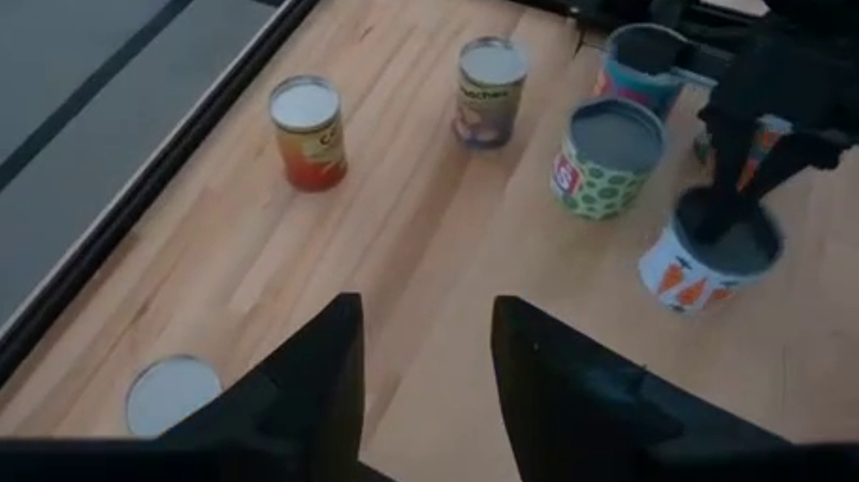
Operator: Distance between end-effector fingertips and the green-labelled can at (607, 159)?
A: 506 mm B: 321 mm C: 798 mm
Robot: B
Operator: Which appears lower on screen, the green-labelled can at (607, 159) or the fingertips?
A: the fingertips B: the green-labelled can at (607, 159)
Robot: A
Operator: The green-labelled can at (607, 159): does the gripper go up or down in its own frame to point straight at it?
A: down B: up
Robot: A
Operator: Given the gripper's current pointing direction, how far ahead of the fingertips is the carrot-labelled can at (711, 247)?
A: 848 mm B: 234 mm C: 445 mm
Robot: B
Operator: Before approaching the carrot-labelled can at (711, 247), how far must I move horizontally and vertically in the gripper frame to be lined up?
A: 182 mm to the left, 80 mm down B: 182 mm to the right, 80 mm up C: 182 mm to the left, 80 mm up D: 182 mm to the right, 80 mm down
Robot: D
